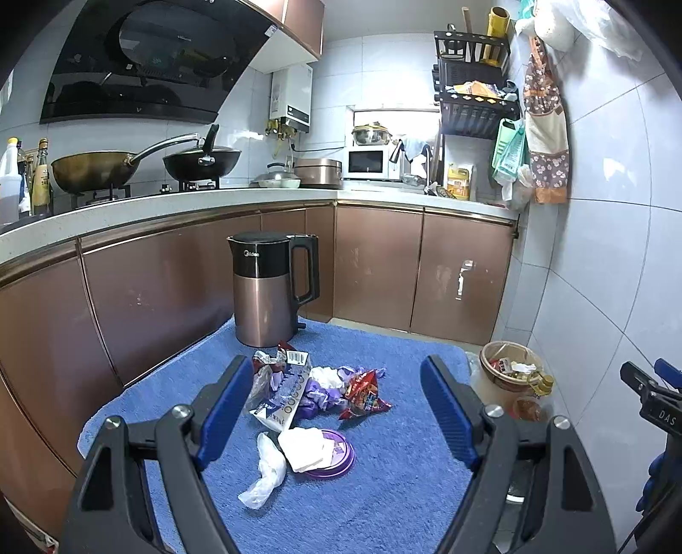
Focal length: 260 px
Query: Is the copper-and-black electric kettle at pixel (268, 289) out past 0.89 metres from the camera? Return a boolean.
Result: false
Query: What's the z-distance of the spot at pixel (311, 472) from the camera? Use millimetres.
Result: 270 millimetres
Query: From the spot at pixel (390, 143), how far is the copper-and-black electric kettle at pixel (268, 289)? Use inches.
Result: 60.4 inches
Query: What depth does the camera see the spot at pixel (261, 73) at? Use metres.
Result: 1.231 metres
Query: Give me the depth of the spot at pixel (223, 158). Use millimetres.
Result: 812 millimetres
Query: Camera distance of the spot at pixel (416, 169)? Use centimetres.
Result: 150.7 centimetres
